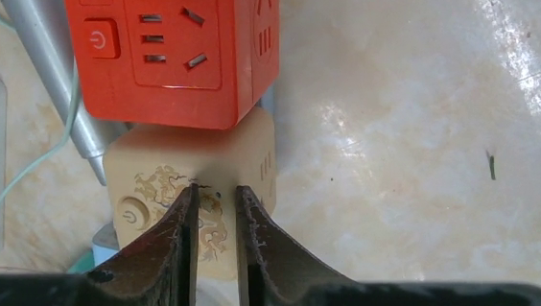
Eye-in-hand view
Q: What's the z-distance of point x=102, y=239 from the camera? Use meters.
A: around 0.263 meters
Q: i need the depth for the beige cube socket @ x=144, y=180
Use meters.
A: around 0.155 meters
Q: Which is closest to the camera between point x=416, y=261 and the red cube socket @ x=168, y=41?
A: the red cube socket @ x=168, y=41
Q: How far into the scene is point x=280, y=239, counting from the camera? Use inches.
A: around 3.8 inches
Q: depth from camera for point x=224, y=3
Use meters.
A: around 0.121 meters
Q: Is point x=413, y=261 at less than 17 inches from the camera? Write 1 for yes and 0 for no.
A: 1
